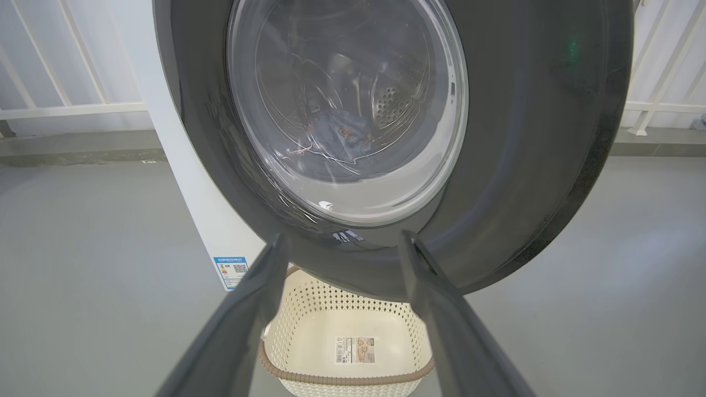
The depth of point (619,175) exceeds that of point (569,360) by 558mm.
In this image, the depth of point (188,332) is roughly 523mm.
The camera is separated from point (58,309) by 556mm.
From the lens, point (198,183) is about 424mm away.
Point (188,332) and point (196,153) are 386mm apart.
The photo places point (196,153) at a depth of 363mm.
In camera coordinates, point (546,262) has a depth of 658mm.
